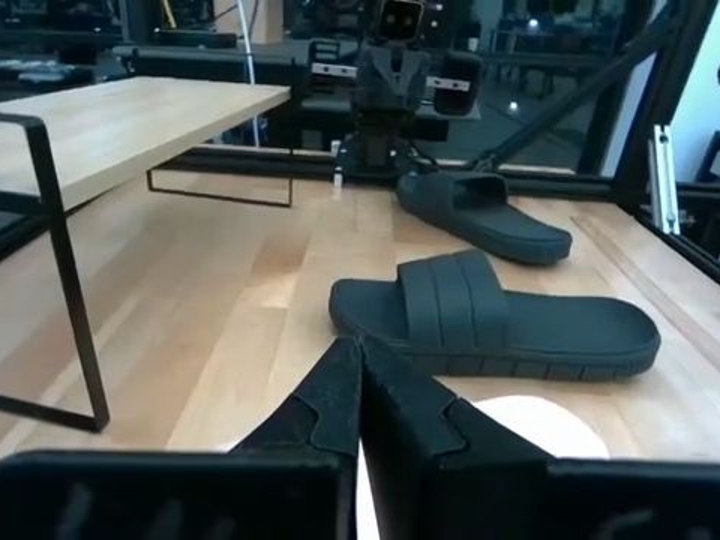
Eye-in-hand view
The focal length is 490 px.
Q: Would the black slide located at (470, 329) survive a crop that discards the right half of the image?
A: no
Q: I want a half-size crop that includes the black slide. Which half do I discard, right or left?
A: left
